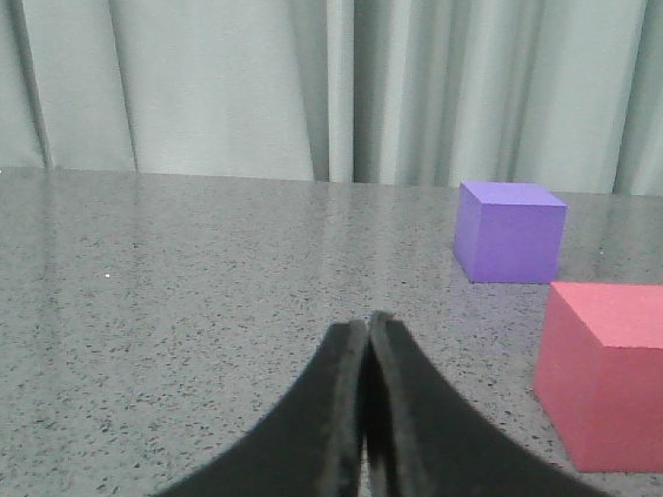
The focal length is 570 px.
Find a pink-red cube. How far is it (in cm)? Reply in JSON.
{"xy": [637, 380], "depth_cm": 22.5}
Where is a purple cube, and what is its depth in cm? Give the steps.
Pixel: (509, 222)
Edges: (457, 230), (561, 235)
Size in the image = sqrt((561 - 457)^2 + (235 - 230)^2) = 104 px
Physical size ≈ 7.8 cm
Depth = focal length * physical size / size in the image = 570 * 7.8 / 104 = 42.8 cm
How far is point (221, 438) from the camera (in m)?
0.243
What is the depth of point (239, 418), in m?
0.256
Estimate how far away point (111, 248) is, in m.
0.435
